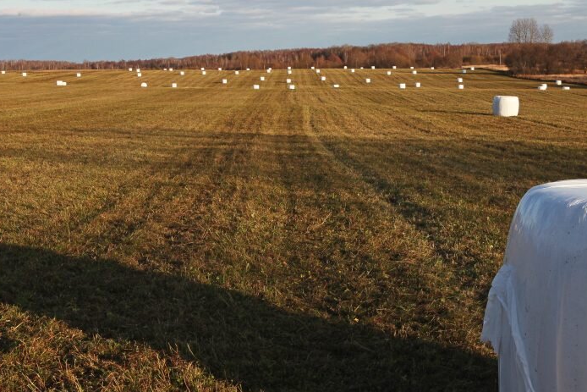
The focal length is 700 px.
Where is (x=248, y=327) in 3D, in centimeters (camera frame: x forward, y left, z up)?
(574, 37, -107)

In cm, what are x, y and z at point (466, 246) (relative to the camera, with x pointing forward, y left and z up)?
(836, -205, -60)

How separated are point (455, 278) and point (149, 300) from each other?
306cm

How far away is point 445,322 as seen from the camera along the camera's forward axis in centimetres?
592

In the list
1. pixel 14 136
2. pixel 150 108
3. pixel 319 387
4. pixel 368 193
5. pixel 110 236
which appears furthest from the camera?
pixel 150 108

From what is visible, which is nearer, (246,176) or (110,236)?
(110,236)

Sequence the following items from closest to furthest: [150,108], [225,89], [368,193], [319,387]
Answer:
1. [319,387]
2. [368,193]
3. [150,108]
4. [225,89]

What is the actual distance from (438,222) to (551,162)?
7.36 metres

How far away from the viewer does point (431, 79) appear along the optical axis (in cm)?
7476

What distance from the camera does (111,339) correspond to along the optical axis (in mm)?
5433

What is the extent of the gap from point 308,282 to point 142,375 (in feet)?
8.27

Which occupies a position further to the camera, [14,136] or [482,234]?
[14,136]

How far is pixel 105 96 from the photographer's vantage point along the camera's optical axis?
48458mm

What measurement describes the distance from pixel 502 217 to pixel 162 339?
605 centimetres

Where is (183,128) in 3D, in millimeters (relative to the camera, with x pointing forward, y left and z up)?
(24894, 3924, 2424)

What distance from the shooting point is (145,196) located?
11.6 m

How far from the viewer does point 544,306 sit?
11.3 ft

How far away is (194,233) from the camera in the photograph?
9058 mm

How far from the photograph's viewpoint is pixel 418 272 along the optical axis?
24.1 feet

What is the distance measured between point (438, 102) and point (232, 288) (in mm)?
37725

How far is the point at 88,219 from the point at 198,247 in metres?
2.29

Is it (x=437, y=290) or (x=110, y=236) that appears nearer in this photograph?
(x=437, y=290)

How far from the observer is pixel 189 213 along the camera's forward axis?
10.3 m
